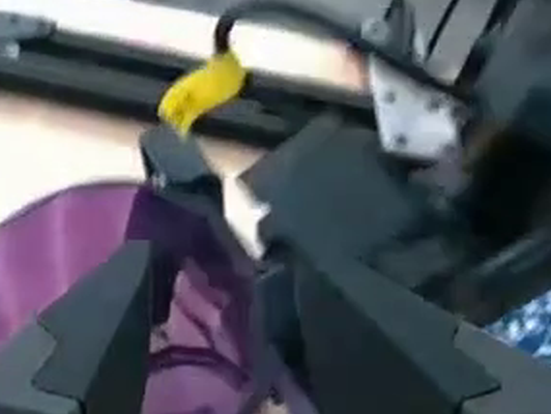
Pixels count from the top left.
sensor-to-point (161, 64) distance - 444 mm
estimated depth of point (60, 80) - 406 mm
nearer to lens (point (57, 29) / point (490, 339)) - Point (490, 339)
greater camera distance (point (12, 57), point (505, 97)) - Point (12, 57)
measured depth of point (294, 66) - 496 mm
